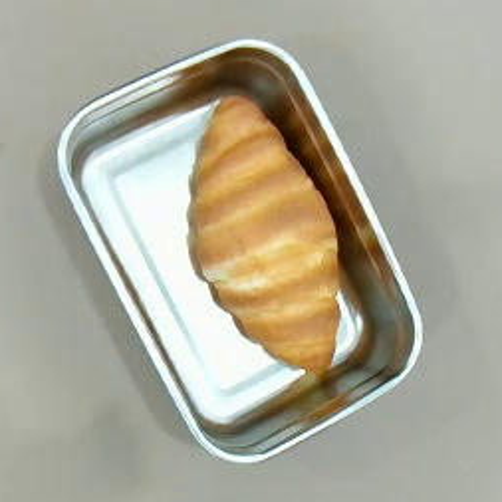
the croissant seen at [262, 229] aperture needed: 7.1 centimeters.
